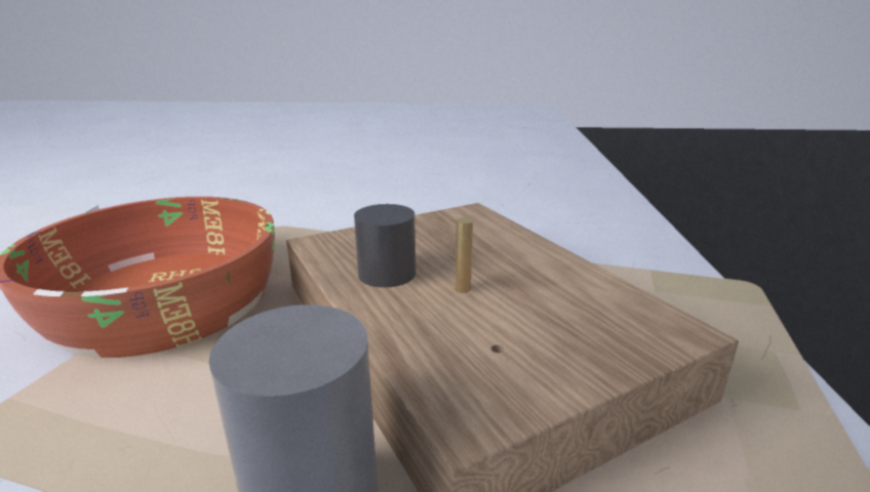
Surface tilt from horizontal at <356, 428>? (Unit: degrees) 90°
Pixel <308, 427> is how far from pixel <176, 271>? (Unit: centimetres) 23.3 centimetres
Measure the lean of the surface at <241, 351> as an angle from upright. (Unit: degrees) 90°
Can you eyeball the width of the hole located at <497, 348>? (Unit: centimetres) 0.5 centimetres
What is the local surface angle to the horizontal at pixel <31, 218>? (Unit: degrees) 0°
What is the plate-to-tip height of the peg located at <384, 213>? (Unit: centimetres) 3.2 centimetres
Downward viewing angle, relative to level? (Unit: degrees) 24°
